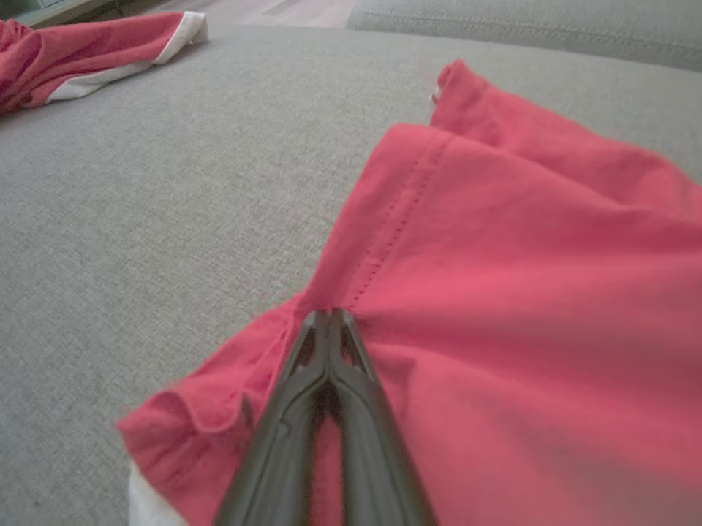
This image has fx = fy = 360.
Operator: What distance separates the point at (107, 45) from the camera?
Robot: 0.260 meters
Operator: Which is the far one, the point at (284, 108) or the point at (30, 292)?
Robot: the point at (284, 108)
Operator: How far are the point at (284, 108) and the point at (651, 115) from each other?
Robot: 0.182 meters
